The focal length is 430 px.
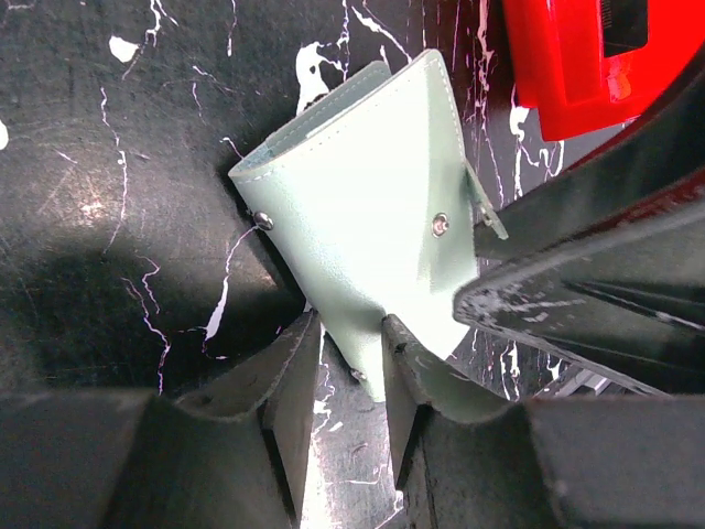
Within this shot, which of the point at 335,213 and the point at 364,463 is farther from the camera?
the point at 364,463

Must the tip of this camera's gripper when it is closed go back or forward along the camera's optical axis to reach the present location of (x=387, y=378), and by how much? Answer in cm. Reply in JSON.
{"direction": "back", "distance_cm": 2.0}

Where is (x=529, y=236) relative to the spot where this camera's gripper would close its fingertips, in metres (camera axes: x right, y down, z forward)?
(0.074, -0.033, 0.027)

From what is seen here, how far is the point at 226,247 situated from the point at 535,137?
192 millimetres

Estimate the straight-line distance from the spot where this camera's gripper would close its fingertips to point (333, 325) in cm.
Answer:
0.5

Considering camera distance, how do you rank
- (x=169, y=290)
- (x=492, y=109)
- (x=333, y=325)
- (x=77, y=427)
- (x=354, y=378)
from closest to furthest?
1. (x=77, y=427)
2. (x=169, y=290)
3. (x=333, y=325)
4. (x=354, y=378)
5. (x=492, y=109)

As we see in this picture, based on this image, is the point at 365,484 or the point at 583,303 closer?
the point at 583,303

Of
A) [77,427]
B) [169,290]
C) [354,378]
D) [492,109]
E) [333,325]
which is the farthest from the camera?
[492,109]

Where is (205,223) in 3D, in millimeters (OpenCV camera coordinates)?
(-43, -13, 123)

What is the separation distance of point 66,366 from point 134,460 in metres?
0.091

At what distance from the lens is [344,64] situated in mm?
147

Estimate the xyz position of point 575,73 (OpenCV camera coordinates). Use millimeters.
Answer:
(94, -83, 180)

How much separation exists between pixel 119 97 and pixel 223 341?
0.072m

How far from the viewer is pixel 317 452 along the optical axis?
0.542 feet

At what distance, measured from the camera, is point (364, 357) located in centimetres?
15.6

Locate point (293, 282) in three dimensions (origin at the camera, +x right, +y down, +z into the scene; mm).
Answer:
(-21, 5, 146)

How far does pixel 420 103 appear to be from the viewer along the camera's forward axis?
0.140m

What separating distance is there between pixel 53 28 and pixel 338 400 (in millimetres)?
142

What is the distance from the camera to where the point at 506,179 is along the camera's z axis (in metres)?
0.226

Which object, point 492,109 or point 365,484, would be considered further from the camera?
point 492,109

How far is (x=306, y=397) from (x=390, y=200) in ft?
0.225

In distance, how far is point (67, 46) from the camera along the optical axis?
3.78 inches

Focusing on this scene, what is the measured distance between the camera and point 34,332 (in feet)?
0.327

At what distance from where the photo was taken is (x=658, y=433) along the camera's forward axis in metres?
0.032

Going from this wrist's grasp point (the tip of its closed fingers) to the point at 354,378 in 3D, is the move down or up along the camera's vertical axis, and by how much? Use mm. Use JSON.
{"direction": "down", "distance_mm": 25}

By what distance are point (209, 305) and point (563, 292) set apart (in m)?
0.105

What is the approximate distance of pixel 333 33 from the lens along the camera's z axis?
0.142 metres
